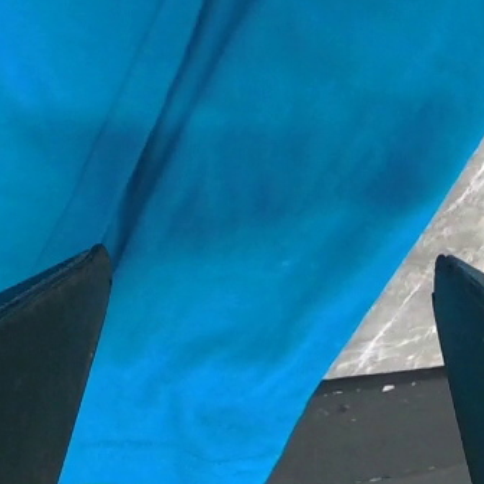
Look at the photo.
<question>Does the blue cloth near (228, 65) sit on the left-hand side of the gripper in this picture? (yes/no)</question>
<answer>Yes.</answer>
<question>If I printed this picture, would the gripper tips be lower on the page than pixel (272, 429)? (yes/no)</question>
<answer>No.</answer>
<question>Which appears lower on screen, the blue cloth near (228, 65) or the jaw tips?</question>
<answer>The jaw tips.</answer>
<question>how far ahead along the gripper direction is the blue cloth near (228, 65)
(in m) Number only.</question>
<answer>0.054</answer>
